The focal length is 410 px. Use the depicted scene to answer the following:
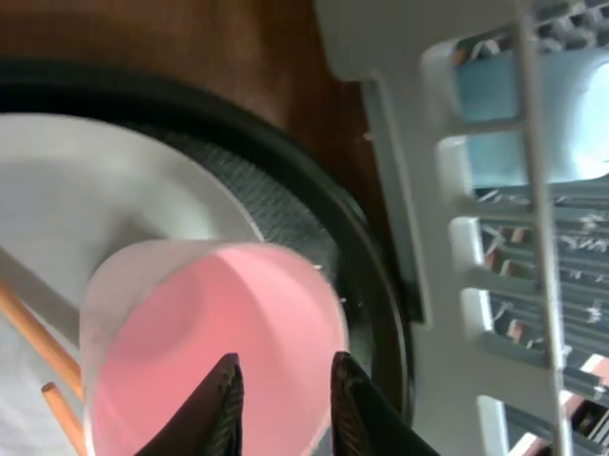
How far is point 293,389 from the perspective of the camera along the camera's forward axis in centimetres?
13.3

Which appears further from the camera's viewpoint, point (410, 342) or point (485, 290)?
point (410, 342)

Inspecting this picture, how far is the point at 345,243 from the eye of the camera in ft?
0.77

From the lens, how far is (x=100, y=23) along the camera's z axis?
0.538 ft

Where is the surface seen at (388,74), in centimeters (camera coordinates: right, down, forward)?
(4.1, -7.5, 20.1)

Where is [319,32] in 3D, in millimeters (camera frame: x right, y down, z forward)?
(8, -106, 222)

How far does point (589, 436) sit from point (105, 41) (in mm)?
568

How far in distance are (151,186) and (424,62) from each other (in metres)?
0.13

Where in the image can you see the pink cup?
(215, 331)

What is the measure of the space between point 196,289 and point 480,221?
0.14 m

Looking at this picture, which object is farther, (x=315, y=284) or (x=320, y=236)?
(x=320, y=236)

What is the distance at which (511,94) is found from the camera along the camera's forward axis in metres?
0.17

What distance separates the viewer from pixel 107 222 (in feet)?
0.54

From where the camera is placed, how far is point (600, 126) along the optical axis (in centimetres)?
18.4

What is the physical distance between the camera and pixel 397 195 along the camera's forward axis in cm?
23.5

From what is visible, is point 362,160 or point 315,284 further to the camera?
point 362,160

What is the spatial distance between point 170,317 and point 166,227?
3.9 cm

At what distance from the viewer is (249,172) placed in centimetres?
20.3
